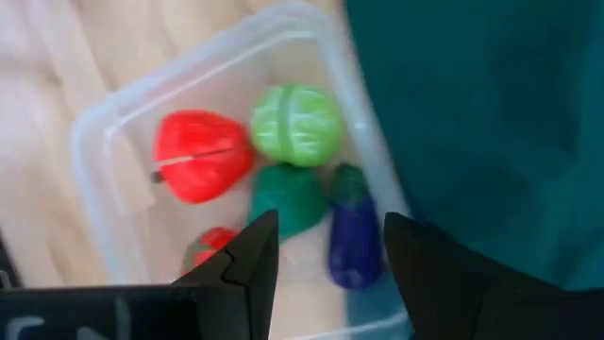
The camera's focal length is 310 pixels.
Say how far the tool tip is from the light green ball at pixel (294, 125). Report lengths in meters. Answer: ~0.073 meters
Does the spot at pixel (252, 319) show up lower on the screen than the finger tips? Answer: yes
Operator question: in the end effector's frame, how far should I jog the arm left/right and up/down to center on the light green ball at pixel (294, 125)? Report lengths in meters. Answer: 0.013 meters left, then 0.022 meters up
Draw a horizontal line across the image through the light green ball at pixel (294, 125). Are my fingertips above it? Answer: no
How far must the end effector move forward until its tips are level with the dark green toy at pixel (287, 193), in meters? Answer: ~0.063 meters
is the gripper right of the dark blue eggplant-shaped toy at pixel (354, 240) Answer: no
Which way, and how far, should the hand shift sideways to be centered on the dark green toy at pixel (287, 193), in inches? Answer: 0.7 inches left
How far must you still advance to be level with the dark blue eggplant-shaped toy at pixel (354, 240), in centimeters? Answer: ~5.4 centimeters
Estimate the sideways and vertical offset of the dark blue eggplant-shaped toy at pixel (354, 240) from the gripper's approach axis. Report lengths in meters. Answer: 0.020 meters right, then 0.041 meters down
